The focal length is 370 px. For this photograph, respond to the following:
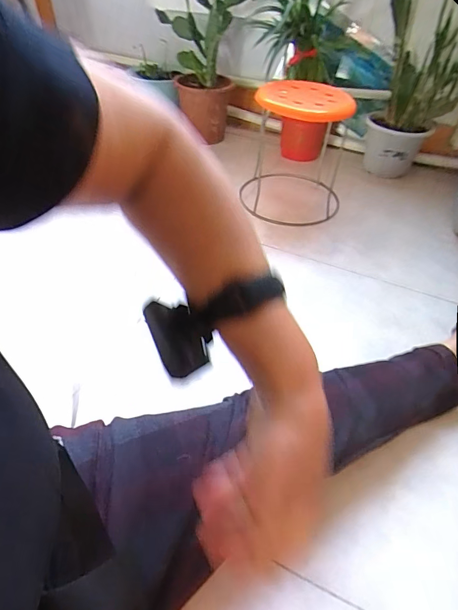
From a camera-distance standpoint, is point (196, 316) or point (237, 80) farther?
point (237, 80)

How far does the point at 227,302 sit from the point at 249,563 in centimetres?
35.9

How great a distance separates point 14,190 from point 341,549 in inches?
20.29

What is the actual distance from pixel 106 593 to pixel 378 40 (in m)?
1.519

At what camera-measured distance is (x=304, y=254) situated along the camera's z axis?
34.99 inches

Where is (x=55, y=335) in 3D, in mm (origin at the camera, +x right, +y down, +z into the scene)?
(-252, 44, 538)

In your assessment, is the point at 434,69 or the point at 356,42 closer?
the point at 434,69

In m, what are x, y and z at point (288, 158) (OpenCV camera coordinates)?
(0.199, -0.488, 1.233)

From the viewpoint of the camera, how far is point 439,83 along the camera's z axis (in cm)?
106.7

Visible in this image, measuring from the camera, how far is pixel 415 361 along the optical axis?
587mm

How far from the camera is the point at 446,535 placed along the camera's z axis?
19.00 inches

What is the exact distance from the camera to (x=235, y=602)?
416 mm

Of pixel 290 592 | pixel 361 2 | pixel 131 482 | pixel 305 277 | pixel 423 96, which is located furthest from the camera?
pixel 423 96

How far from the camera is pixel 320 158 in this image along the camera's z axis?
120.1 centimetres

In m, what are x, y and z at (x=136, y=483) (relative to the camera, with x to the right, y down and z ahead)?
(-0.091, 0.176, 0.364)

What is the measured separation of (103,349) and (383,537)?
1.541 ft

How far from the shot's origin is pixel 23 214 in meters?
0.227

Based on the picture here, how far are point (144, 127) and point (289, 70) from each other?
3.622 ft

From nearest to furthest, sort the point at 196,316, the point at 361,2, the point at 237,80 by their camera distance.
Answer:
the point at 196,316 → the point at 361,2 → the point at 237,80

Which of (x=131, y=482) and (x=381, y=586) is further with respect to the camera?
(x=381, y=586)

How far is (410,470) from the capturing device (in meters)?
0.535

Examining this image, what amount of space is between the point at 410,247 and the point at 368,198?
267 millimetres

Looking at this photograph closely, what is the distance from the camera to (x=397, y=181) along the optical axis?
1197 mm
